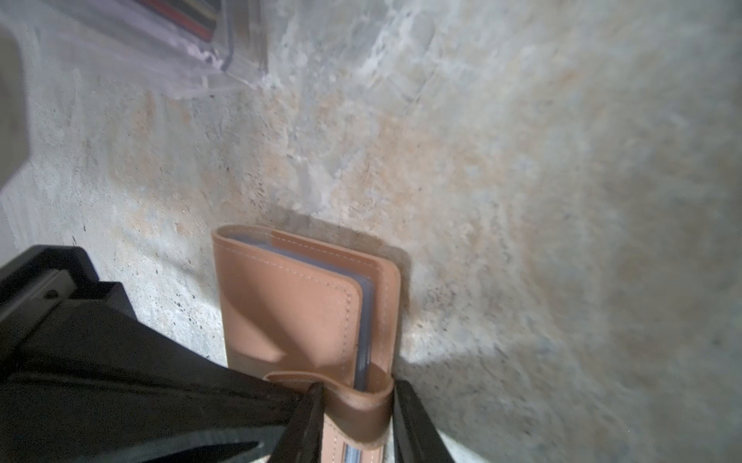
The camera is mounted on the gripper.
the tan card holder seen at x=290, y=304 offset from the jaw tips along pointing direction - 2.7 cm
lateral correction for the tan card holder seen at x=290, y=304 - Left 2.8 cm
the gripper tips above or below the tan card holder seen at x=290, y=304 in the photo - Below
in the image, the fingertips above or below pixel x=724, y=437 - Above
